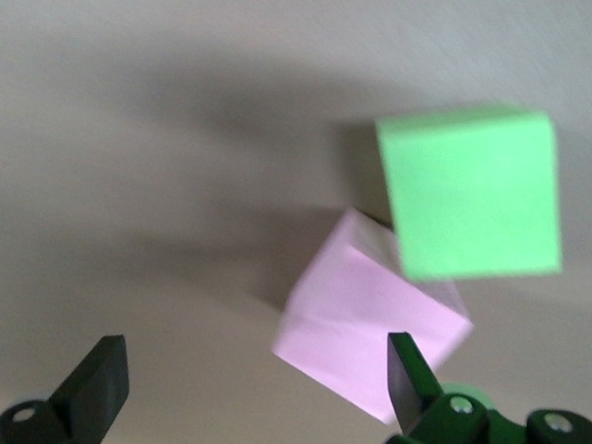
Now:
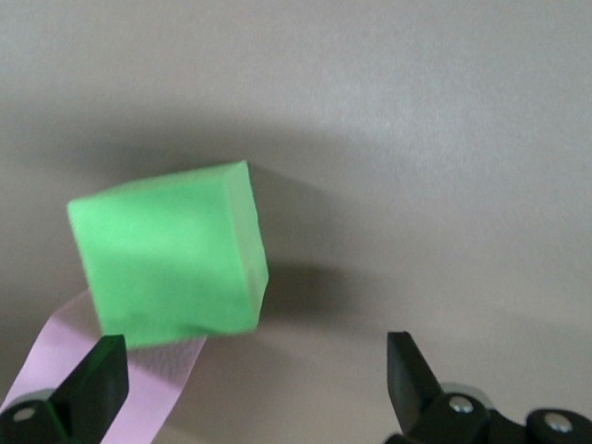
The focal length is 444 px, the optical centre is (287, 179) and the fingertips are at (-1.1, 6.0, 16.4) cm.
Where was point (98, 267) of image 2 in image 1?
[408, 198]
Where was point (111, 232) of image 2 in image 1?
[423, 166]
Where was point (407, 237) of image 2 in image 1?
out of view
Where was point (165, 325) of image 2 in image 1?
[470, 258]
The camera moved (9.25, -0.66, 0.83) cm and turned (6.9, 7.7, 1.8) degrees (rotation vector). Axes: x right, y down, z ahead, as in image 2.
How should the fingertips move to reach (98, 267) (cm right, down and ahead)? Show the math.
Match in image 1: (408, 198)
Lens distortion: small
Without the rotation = (408, 198) rotated by (-6.9, -7.7, -1.8) degrees = (348, 248)
Disparity in x = 348 − 98 = 250 px
Pixels from centre = 348 − 287 = 61 px
Depth = (focal length × move right − pixels from centre × move ahead) / disparity = (444 × 9.25 − 61 × 0.83) / 250 = (4107 − 50.63) / 250 = 4056.37 / 250 = 16.2 cm
Right of the camera = (x − centre x) × depth / focal length = (98 − 287) × 16.2 / 444 = -6.9 cm
Down from the camera = (y − centre y) × depth / focal length = (267 − 179) × 16.2 / 444 = 3.2 cm
Offset = (right, down, depth) − fingertips = (-6.9, 3.2, 16.2) − (-1.1, 6.0, 16.4) = (-5.8, -2.8, -0.2) cm
Between the fingers? no
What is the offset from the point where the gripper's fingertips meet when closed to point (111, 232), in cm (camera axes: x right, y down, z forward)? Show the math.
Match in image 1: (423, 166)
Lens distortion: small
Without the rotation = (423, 166) rotated by (-6.9, -7.7, -1.8) degrees = (361, 216)
Disparity in x = 361 − 111 = 250 px
Pixels from centre = 361 − 287 = 74 px
Depth = (focal length × move right − pixels from centre × move ahead) / disparity = (444 × 9.25 − 74 × 0.83) / 250 = (4107 − 61.42) / 250 = 4045.58 / 250 = 16.2 cm
Right of the camera = (x − centre x) × depth / focal length = (111 − 287) × 16.2 / 444 = -6.4 cm
Down from the camera = (y − centre y) × depth / focal length = (232 − 179) × 16.2 / 444 = 1.9 cm
Offset = (right, down, depth) − fingertips = (-6.4, 1.9, 16.2) − (-1.1, 6.0, 16.4) = (-5.3, -4.1, -0.2) cm
Between the fingers? no
